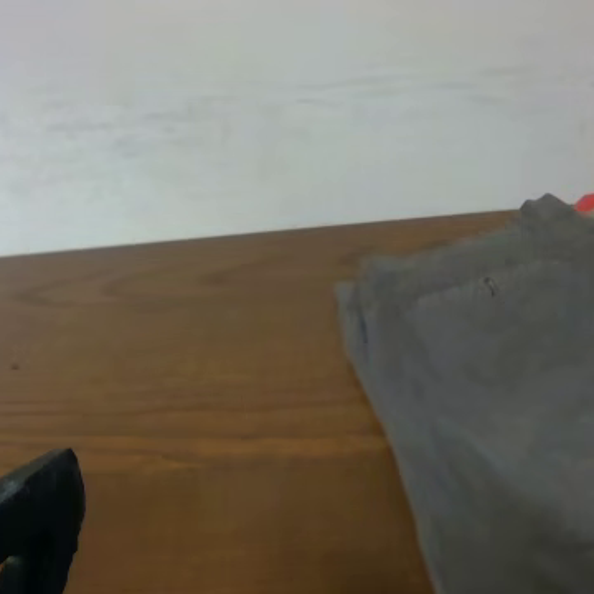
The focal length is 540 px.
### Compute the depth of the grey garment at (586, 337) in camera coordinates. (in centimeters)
Roughly 36.1 centimetres from the viewpoint.

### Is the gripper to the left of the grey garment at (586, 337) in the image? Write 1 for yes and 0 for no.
1

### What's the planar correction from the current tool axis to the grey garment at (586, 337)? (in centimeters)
It's 16.4 centimetres to the right and 10.5 centimetres down in the gripper's frame.

